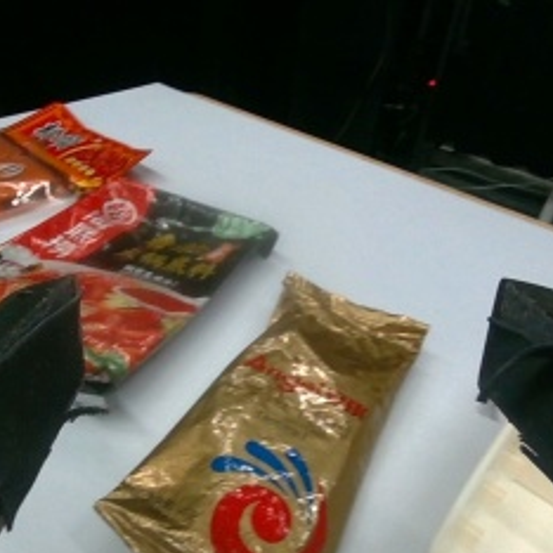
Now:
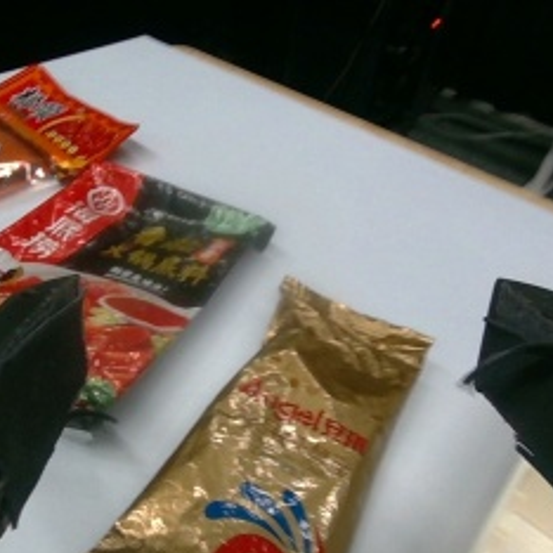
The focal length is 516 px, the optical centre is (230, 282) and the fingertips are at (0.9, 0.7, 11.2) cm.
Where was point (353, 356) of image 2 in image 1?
[353, 341]
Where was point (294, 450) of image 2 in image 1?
[296, 415]
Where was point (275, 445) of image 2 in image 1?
[278, 411]
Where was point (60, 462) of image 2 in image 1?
[71, 434]
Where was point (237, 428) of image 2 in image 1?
[242, 396]
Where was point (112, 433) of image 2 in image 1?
[122, 407]
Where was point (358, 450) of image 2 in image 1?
[358, 416]
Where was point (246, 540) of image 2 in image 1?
[250, 489]
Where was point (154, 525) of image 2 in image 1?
[163, 479]
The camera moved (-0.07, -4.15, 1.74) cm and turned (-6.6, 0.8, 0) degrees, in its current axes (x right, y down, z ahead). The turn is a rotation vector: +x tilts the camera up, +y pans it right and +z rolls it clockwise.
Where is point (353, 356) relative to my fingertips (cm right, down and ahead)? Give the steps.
Same point in image 1: (353, 341)
Lens distortion: small
With the camera's turn undone = (353, 341) rotated by (6.6, -0.8, 0) degrees = (345, 281)
Parallax in y = 281 - 356 = -75 px
Pixels from centre = 281 - 282 = -1 px
Depth = (focal length * move down - pixels from centre * move ahead) / parallax = (516 * (-4.15) - (-1) * 1.74) / (-75) = (-2141.4 - (-1.74)) / (-75) = -2139.66 / (-75) = 28.5 cm
Right of the camera = (x - centre x) * depth / focal length = (353 - 230) * 28.5 / 516 = 6.8 cm
Down from the camera = (y - centre y) * depth / focal length = (356 - 282) * 28.5 / 516 = 4.1 cm
From the fingertips = (right, down, depth) - fingertips = (6.8, 4.1, 28.5) - (0.9, 0.7, 11.2) = (5.9, 3.4, 17.3) cm
Would closing now pinch that exact spot? no
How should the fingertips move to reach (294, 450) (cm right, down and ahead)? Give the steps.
Same point in image 1: (296, 415)
Lens distortion: small
With the camera's turn undone = (296, 415) rotated by (6.6, -0.8, 0) degrees = (287, 353)
Parallax in y = 353 - 450 = -97 px
Pixels from centre = 353 - 282 = 71 px
Depth = (focal length * move down - pixels from centre * move ahead) / parallax = (516 * (-4.15) - 71 * 1.74) / (-97) = (-2141.4 - 123.54) / (-97) = -2264.94 / (-97) = 23.3 cm
Right of the camera = (x - centre x) * depth / focal length = (294 - 230) * 23.3 / 516 = 2.9 cm
Down from the camera = (y - centre y) * depth / focal length = (450 - 282) * 23.3 / 516 = 7.6 cm
From the fingertips = (right, down, depth) - fingertips = (2.9, 7.6, 23.3) - (0.9, 0.7, 11.2) = (2.0, 6.9, 12.1) cm
Would closing now pinch that exact spot? no
